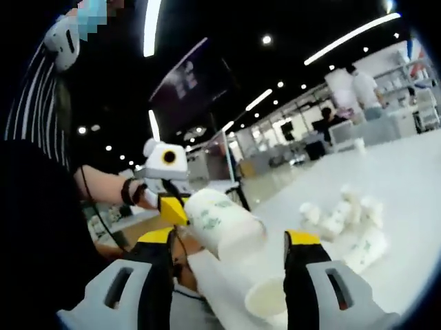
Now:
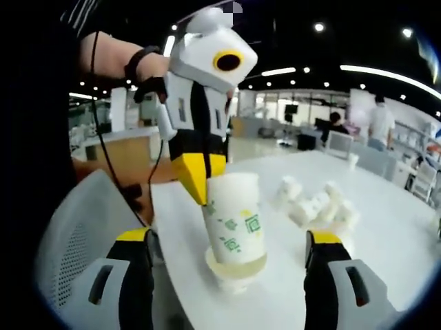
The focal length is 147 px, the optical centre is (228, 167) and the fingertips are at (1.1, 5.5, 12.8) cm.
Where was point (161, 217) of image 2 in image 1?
[203, 281]
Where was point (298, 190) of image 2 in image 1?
[317, 213]
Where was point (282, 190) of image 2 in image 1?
[303, 220]
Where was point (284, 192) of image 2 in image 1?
[306, 221]
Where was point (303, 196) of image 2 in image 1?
[325, 214]
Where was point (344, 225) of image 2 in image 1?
[371, 224]
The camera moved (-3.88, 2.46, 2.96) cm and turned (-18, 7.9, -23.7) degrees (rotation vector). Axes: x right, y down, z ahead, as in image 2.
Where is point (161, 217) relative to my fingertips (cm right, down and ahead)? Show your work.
Match in image 1: (203, 281)
Lens distortion: too large to triangulate
Estimated depth ~ 30.1 cm
Right of the camera ~ -15.5 cm
Down from the camera ~ 11.7 cm
From the fingertips = (right, down, depth) - fingertips = (-15.5, 11.7, 30.1) - (1.1, 5.5, 12.8) = (-16.6, 6.2, 17.3) cm
Between the fingers? no
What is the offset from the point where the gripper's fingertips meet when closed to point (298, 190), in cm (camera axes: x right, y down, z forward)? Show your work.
Match in image 1: (317, 213)
Lens distortion: too large to triangulate
Estimated depth ~ 31.6 cm
Right of the camera ~ 16.4 cm
Down from the camera ~ 5.6 cm
From the fingertips = (right, down, depth) - fingertips = (16.4, 5.6, 31.6) - (1.1, 5.5, 12.8) = (15.3, 0.1, 18.8) cm
Between the fingers? no
